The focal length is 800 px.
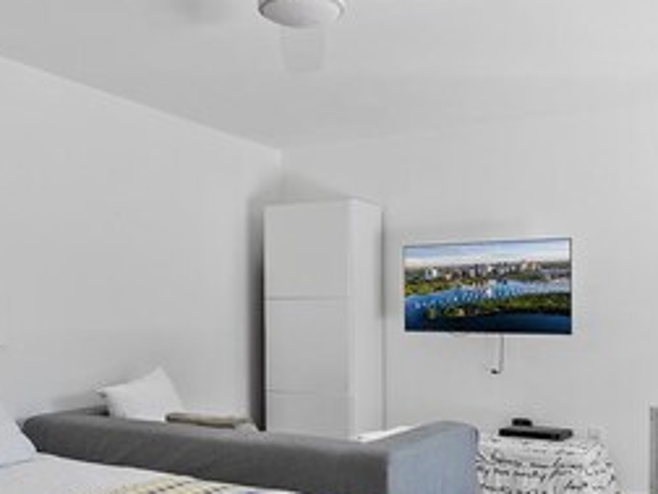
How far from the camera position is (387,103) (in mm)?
4688

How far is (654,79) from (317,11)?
249 cm

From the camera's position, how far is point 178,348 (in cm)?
483

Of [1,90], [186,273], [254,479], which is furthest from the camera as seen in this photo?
[186,273]

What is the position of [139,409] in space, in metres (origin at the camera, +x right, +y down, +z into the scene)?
(-0.95, 0.82, 3.92)

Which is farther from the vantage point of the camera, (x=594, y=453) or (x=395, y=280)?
(x=395, y=280)

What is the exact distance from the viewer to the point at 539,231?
4969mm

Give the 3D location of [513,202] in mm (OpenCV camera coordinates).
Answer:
(1149, -259, 5060)

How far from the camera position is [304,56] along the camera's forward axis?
2.94 m

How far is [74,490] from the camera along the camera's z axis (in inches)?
103

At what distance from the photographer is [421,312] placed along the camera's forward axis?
513cm

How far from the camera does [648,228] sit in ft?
15.3

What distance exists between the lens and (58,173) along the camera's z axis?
4.16 m

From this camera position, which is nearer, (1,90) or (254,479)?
(254,479)

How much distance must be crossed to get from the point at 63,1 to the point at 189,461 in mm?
1900

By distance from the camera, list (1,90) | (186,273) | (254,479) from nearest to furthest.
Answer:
(254,479) < (1,90) < (186,273)

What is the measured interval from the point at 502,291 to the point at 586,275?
1.65ft

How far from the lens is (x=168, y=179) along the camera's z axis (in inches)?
193

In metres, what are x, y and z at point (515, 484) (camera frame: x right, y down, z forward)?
(1.02, 1.31, 4.27)

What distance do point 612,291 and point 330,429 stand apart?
1930 mm

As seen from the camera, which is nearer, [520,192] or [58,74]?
[58,74]

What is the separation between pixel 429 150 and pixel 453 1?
2.17 meters

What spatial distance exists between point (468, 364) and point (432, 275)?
63cm
